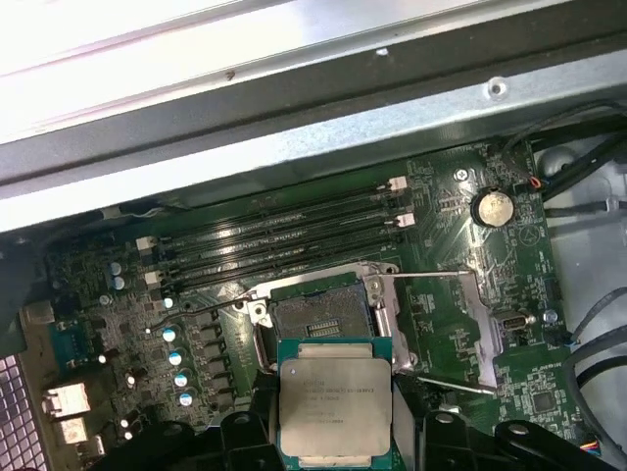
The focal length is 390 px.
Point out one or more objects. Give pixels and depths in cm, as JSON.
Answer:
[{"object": "cpu", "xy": [335, 402], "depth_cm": 15.0}, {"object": "socket", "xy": [318, 318], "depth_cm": 23.6}]

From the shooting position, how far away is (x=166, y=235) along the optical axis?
9.38 inches

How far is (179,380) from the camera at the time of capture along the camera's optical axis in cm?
23.7

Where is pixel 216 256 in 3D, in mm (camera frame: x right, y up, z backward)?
(-59, -9, -238)

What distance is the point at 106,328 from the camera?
0.25 meters

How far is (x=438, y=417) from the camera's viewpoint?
0.11m

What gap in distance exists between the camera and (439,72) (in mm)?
80

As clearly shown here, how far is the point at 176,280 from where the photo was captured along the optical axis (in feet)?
0.78

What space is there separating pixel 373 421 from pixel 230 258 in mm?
129

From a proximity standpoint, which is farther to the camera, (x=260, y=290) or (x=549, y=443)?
(x=260, y=290)

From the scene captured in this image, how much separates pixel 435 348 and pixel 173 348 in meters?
0.16

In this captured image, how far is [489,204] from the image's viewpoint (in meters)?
0.23

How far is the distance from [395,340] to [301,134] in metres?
0.17

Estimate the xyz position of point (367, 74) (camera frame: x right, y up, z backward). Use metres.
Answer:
(0.012, 0.035, -0.081)

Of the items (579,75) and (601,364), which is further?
(601,364)

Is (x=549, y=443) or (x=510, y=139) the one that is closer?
(x=549, y=443)

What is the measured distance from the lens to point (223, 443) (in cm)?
10.5

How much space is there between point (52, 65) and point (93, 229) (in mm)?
127
